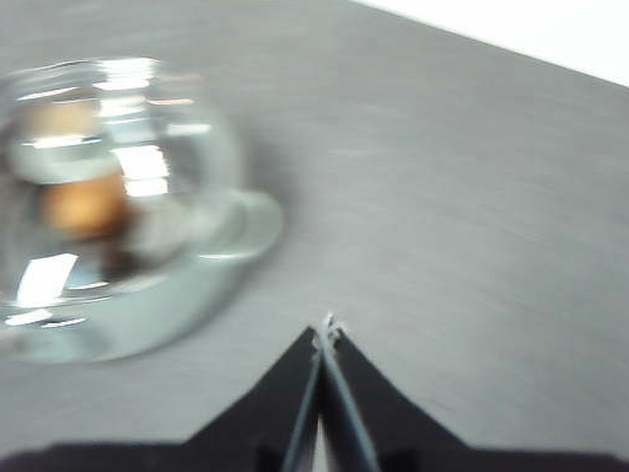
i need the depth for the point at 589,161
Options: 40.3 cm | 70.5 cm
70.5 cm
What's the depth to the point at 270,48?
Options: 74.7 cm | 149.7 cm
74.7 cm
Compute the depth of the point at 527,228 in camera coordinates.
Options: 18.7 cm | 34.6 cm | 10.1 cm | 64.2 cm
64.2 cm
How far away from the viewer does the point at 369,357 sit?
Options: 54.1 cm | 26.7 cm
54.1 cm
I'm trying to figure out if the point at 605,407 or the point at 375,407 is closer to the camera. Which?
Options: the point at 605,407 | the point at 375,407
the point at 375,407
